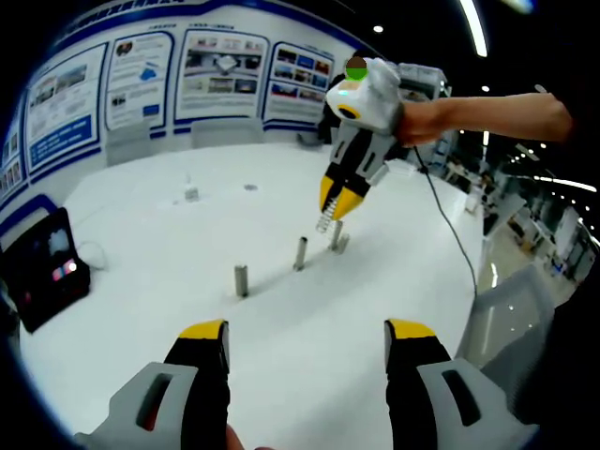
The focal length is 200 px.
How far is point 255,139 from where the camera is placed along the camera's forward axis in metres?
1.055

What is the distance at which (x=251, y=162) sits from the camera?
0.731m

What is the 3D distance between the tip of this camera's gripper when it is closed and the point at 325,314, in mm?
145

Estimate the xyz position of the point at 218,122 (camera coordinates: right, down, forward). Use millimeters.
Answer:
(-444, -565, 874)

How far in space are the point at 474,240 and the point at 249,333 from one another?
76.5cm

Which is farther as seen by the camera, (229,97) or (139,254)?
(229,97)

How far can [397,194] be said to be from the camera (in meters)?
0.717

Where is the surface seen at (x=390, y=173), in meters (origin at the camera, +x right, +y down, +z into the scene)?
(0.480, -0.306, 0.993)

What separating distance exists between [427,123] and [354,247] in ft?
0.861

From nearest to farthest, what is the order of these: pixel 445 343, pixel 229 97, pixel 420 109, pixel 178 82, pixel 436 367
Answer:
pixel 436 367, pixel 420 109, pixel 445 343, pixel 178 82, pixel 229 97

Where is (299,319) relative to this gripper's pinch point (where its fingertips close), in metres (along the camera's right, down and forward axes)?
(-0.008, 0.055, 0.120)

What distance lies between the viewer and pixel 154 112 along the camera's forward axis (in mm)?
1237

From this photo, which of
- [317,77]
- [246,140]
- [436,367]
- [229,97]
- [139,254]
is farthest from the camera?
[317,77]

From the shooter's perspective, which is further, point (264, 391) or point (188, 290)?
point (188, 290)

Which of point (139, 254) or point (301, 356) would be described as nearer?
point (301, 356)

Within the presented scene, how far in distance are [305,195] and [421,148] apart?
2.445 metres

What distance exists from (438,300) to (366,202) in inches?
14.29

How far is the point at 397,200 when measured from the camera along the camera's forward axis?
0.655 m

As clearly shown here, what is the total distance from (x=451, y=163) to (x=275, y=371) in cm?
627.3

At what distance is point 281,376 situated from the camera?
0.169 metres

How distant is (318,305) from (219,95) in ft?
7.083

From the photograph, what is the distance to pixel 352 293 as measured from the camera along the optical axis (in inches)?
11.16

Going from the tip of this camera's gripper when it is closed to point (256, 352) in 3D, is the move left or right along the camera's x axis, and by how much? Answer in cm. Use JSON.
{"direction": "left", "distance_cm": 5.6}

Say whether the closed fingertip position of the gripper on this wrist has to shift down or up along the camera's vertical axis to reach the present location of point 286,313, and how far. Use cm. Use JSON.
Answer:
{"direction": "down", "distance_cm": 4.9}

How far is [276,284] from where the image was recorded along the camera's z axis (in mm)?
278

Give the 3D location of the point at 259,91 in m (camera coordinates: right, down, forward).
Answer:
(-0.488, -1.537, 1.792)

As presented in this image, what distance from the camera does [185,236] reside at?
0.321 meters
